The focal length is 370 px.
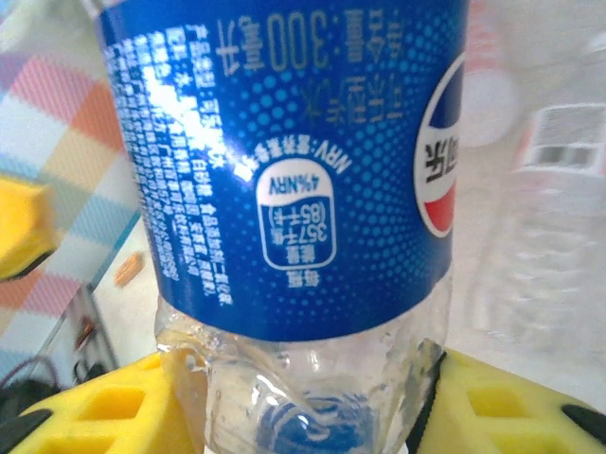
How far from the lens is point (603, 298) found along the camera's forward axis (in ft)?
0.774

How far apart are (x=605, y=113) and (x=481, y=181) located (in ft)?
0.335

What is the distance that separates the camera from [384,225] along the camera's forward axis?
2.37 inches

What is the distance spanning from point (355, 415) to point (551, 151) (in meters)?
0.236

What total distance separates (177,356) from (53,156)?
0.680 meters

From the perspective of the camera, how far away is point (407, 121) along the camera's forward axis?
0.057 meters

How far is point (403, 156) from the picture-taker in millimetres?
59

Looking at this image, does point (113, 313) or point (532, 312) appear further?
point (113, 313)

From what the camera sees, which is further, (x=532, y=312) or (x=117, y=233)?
(x=117, y=233)

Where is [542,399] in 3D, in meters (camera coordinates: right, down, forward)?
(0.043, 0.030, 0.064)

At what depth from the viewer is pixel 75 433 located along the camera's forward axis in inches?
2.26

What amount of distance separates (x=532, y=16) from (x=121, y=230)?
71.9cm

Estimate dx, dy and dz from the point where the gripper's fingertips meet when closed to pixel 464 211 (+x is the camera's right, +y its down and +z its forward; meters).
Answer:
(0.139, -0.049, 0.221)

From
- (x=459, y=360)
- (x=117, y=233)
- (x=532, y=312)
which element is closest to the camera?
(x=459, y=360)

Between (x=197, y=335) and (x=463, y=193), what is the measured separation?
0.303 m

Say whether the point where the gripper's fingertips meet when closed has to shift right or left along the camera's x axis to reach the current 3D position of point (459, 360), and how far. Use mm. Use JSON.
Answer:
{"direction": "right", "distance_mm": 34}

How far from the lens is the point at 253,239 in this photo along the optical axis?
59 millimetres

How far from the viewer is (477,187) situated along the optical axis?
0.314 meters

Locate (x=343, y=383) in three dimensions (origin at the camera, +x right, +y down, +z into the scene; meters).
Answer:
(0.008, 0.026, 0.063)

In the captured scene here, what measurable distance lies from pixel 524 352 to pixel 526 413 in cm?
22.6

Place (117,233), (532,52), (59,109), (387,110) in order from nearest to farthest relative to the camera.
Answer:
1. (387,110)
2. (532,52)
3. (59,109)
4. (117,233)

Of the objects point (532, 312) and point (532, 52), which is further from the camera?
point (532, 52)

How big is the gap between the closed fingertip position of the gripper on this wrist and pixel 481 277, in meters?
0.238

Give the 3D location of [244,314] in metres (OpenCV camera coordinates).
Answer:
(-0.009, 0.015, 0.063)

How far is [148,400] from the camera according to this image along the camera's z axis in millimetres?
66

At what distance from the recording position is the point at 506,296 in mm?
270

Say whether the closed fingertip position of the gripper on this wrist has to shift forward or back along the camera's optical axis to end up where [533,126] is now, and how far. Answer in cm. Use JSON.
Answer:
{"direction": "forward", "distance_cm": 15.3}
